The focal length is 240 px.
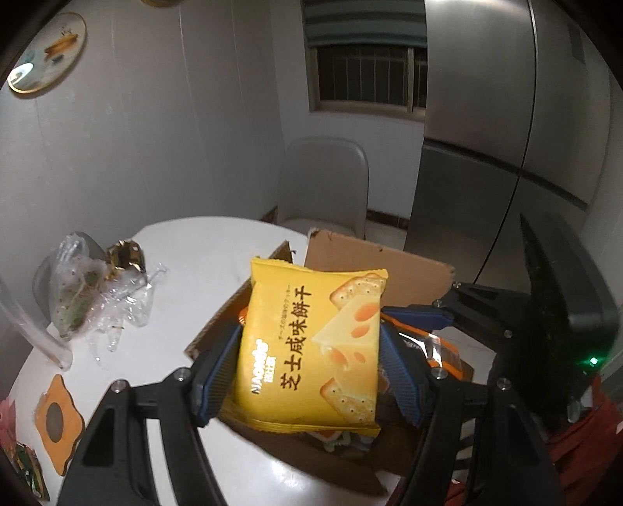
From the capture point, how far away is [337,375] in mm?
100

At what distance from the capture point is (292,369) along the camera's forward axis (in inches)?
3.91

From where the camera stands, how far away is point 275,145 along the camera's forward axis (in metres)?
1.716

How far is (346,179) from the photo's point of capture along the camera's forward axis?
94.7 centimetres

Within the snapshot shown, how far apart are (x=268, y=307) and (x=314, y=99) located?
6.093 feet

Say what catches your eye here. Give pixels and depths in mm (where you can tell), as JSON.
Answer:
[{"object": "orange toast-shaped coaster", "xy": [58, 420]}, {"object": "grey chair", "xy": [323, 183], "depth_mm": 1000}, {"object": "white round table", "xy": [202, 257], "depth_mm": 508}, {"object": "yellow cheese cracker packet", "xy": [311, 346], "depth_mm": 105}, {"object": "open cardboard box", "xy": [389, 260], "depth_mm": 221}, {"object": "steel fridge", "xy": [506, 155]}]

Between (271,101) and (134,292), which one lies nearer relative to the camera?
(134,292)

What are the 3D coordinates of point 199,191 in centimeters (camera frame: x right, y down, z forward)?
(-65.3, -42.2, 125.1)

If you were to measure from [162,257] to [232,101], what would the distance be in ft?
3.939

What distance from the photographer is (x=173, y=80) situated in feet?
2.570

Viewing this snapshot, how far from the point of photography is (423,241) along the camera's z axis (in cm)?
104.3

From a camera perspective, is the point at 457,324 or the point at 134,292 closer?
the point at 457,324

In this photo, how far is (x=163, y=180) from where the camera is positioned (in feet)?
3.294

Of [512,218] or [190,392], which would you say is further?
[512,218]

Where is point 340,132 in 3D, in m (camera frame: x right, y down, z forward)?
(0.224, -0.979, 1.586)

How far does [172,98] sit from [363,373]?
136.3cm

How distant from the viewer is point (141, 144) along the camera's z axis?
0.813 m

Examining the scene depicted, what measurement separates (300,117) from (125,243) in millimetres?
1599
